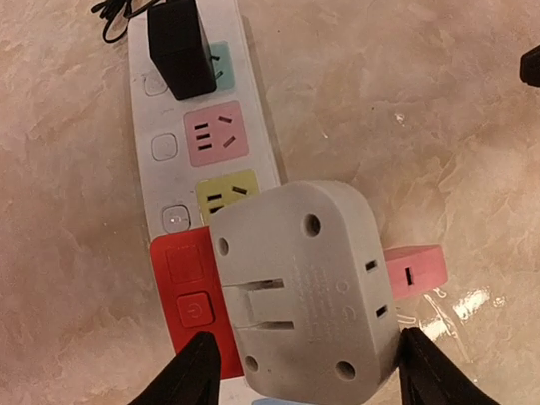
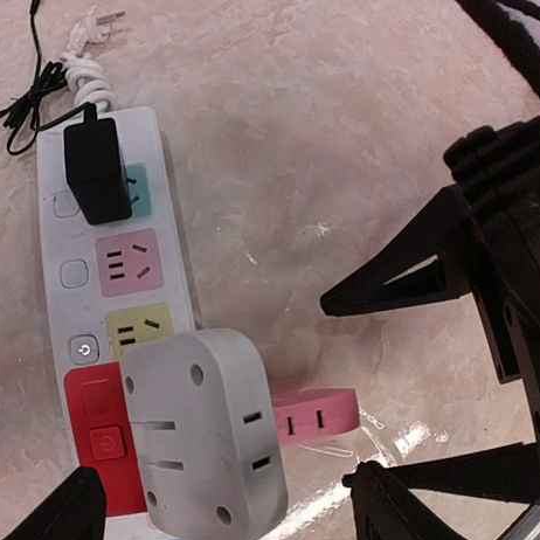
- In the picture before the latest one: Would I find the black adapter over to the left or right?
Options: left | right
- left
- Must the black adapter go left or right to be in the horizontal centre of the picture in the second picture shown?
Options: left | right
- right
